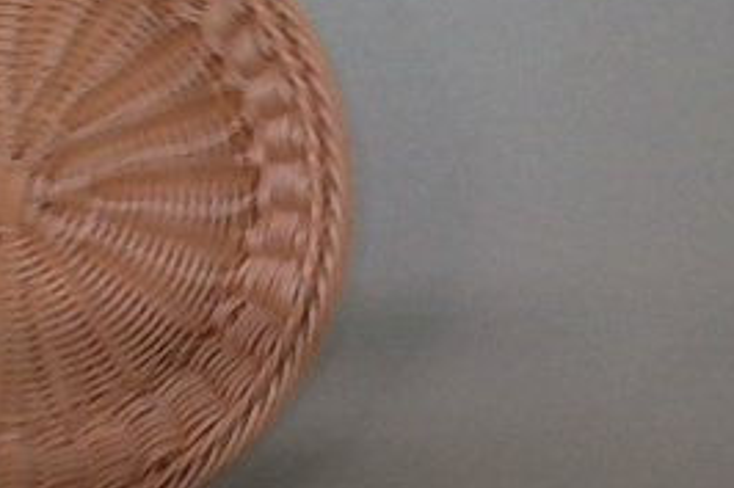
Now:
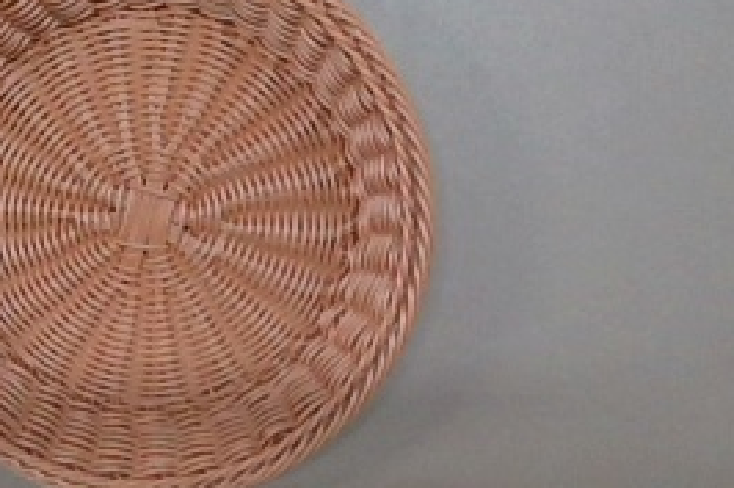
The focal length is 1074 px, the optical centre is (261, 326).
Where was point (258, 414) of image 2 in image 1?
[140, 432]
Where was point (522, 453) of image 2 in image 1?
[458, 466]
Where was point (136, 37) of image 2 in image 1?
out of view
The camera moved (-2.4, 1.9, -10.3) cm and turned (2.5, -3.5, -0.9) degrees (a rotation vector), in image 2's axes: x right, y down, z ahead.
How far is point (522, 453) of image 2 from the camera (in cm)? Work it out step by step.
Match in image 1: (458, 466)
Lens distortion: small
With the camera's turn undone = (458, 466) rotated by (-2.5, 3.5, 0.9) degrees = (526, 520)
Disparity in y = 520 - 453 = 67 px
Pixels from centre = 520 - 326 = 194 px
Depth = (focal length × move down - pixels from centre × move ahead) / disparity = (1074 × 1.9 - 194 × (-10.3)) / 67 = (2040.6 - (-1998.2)) / 67 = 4038.8 / 67 = 60.3 cm
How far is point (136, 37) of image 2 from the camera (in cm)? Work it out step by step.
Match in image 1: out of view, so can't triangulate
Depth ≈ 56.3 cm
